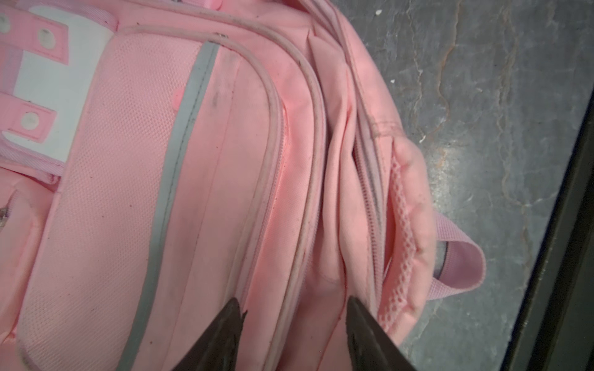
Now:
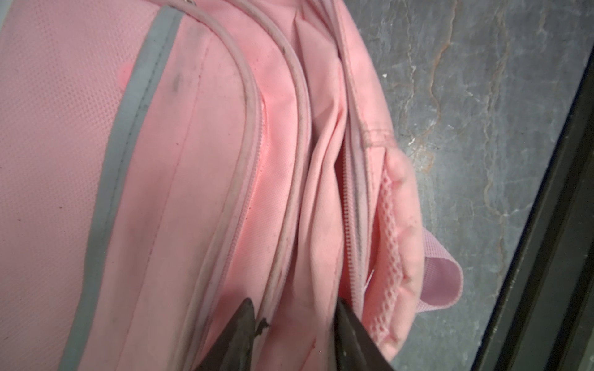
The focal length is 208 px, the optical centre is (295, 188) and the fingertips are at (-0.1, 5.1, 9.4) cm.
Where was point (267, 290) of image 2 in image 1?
[293, 268]
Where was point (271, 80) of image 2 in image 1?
[290, 90]
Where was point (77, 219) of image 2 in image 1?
[142, 215]
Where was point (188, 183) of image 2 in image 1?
[226, 177]
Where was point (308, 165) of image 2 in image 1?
[326, 157]
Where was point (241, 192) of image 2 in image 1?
[268, 182]
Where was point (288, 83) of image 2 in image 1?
[304, 89]
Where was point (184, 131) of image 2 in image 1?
[222, 136]
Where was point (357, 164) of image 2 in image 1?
[369, 152]
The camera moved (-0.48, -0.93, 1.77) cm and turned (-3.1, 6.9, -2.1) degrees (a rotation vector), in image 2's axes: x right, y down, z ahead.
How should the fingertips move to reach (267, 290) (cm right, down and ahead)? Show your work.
In image 1: (293, 268)
Lens distortion: small
Corrected for the turn = (293, 268) rotated by (3.1, -6.9, 2.1) degrees = (265, 255)
Parallax in y = 255 - 290 = -35 px
Pixels from centre = 255 - 188 = 67 px
Depth = (focal length × move down - pixels from centre × move ahead) / parallax = (208 × (-0.93) - 67 × 1.77) / (-35) = (-193.44 - 118.59) / (-35) = -312.03 / (-35) = 8.9 cm
Right of the camera ≈ -1.2 cm
Down from the camera ≈ 4.1 cm
From the fingertips = (right, down, depth) - fingertips = (-1.2, 4.1, 8.9) - (-0.1, 5.1, 9.4) = (-1.1, -1.0, -0.5) cm
Is that point where the fingertips would close? maybe
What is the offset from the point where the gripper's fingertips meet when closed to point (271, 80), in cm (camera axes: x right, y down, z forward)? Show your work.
In image 1: (290, 90)
Lens distortion: small
Corrected for the turn = (290, 90) rotated by (3.1, -6.9, 2.1) degrees = (268, 74)
Parallax in y = 74 - 80 = -6 px, too small to triangulate
Depth ≈ 10.2 cm
Right of the camera ≈ -1.1 cm
Down from the camera ≈ -5.0 cm
From the fingertips = (right, down, depth) - fingertips = (-1.1, -5.0, 10.2) - (-0.1, 5.1, 9.4) = (-1.0, -10.1, 0.8) cm
Is that point where the fingertips would close? no
